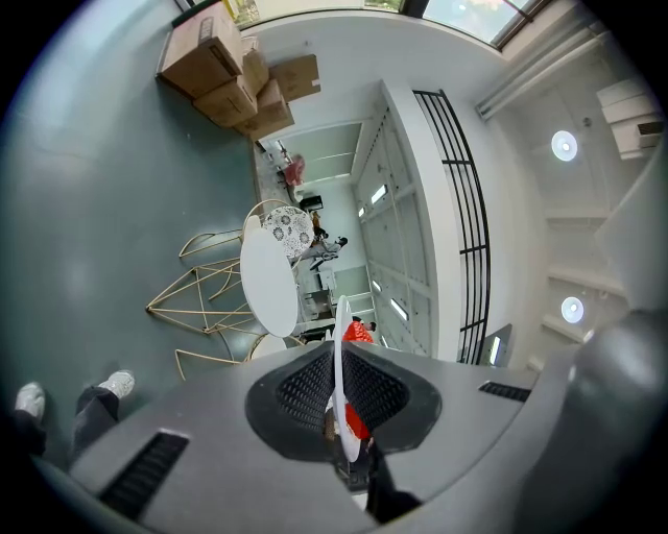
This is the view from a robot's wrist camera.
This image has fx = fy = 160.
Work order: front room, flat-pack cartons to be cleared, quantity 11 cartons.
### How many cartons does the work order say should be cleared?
The work order says 11 cartons should be cleared.

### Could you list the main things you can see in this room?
I can see cardboard boxes, a round white table, chairs with thin gold-coloured frames, a barred window opening, ceiling lights and someone's feet.

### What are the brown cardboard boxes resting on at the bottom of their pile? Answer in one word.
Floor

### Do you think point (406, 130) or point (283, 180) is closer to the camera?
Point (406, 130)

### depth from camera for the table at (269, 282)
0.6 m

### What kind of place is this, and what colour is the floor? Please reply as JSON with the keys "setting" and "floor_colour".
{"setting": "indoor room", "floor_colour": "grey-green"}

